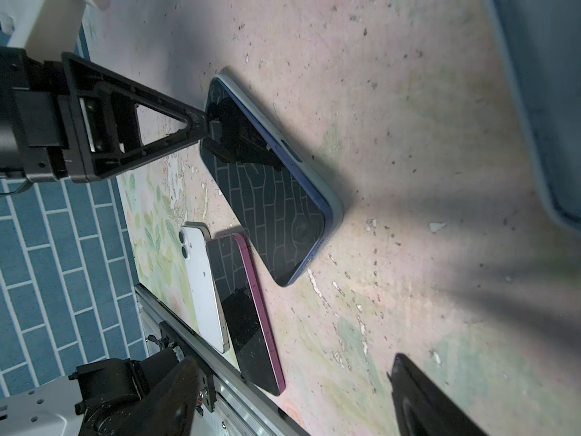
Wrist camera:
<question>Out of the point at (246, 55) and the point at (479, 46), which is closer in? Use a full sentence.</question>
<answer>The point at (246, 55) and the point at (479, 46) differ in depth, and the closer of them is the point at (479, 46).</answer>
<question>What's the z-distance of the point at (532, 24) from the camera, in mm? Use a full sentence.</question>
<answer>In this image, the depth of the point at (532, 24) is roughly 82 mm.</answer>
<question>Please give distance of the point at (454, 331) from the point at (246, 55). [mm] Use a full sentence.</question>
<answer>The distance from the point at (454, 331) to the point at (246, 55) is 203 mm.</answer>
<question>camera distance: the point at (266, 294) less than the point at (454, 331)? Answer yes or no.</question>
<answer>no</answer>
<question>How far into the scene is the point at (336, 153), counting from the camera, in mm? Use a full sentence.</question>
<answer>From the lens, the point at (336, 153) is about 141 mm away.</answer>
